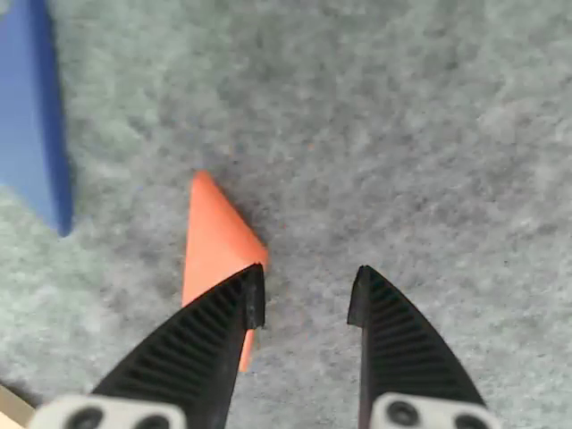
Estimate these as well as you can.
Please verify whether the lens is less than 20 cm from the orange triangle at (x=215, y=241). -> Yes
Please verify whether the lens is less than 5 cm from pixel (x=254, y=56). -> No
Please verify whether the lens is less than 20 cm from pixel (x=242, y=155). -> Yes
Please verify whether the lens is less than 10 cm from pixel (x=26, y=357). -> No
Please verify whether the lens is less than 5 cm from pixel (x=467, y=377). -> No
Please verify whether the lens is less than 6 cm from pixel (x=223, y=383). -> No
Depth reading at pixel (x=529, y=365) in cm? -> Roughly 15.1 cm
